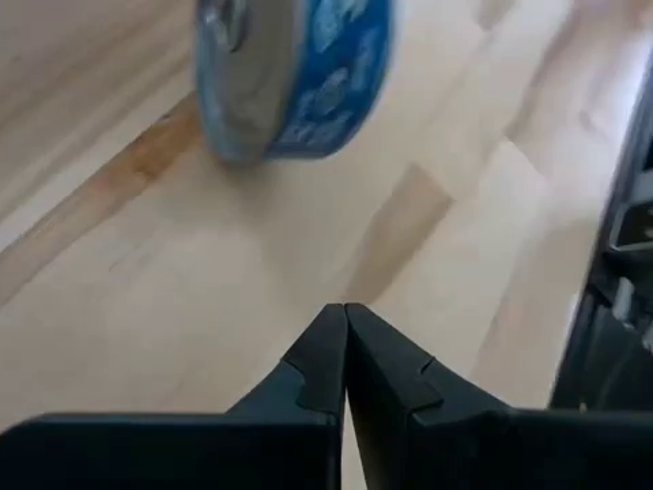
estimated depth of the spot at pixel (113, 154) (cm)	15.6
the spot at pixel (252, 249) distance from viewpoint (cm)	17.4
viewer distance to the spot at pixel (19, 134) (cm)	14.3
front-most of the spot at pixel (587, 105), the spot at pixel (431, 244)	spot at pixel (431, 244)
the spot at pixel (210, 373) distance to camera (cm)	15.5
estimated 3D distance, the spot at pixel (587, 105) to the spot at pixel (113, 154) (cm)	32.5
